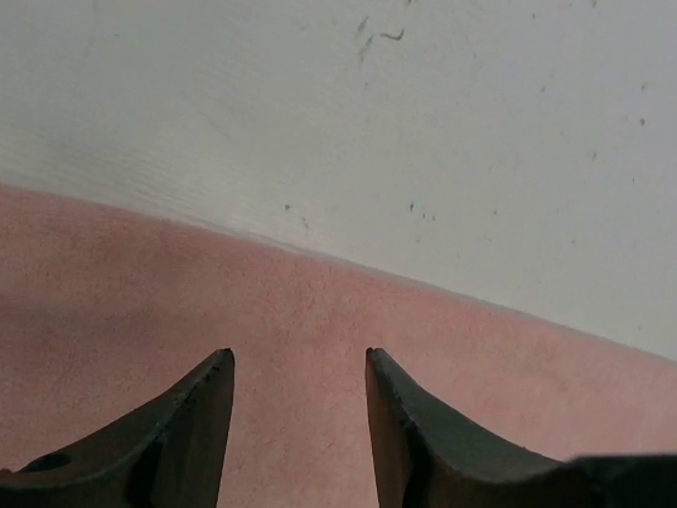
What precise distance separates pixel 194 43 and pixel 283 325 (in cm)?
13.3

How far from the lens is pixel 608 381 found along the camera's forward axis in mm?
409

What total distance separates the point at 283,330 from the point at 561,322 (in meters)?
0.230

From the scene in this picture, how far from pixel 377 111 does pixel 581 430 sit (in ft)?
1.014

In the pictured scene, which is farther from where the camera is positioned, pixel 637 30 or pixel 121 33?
pixel 637 30

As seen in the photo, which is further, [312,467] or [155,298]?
[312,467]

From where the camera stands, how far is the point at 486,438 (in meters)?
0.081

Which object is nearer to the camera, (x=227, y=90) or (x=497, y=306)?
(x=227, y=90)

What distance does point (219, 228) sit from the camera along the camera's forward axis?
0.221 meters

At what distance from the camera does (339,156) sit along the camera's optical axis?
0.825 ft

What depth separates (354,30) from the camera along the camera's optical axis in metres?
0.250

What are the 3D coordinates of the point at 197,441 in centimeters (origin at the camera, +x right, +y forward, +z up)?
(-2.8, 9.7, -3.8)

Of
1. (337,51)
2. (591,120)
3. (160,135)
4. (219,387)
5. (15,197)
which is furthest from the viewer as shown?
(591,120)

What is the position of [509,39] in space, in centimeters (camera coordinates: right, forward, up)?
(10.6, 31.1, 13.3)

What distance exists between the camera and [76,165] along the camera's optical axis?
0.618 ft

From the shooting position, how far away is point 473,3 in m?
0.292

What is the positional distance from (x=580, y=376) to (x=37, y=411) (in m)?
0.369

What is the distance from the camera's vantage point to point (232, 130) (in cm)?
22.1

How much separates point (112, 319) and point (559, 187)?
30.0 centimetres

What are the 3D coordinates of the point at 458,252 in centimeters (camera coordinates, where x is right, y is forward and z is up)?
(7.3, 30.3, 0.0)

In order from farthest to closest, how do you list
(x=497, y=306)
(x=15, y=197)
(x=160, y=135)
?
(x=497, y=306) > (x=160, y=135) > (x=15, y=197)

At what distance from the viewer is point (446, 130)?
11.36 inches

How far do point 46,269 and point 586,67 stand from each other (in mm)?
362
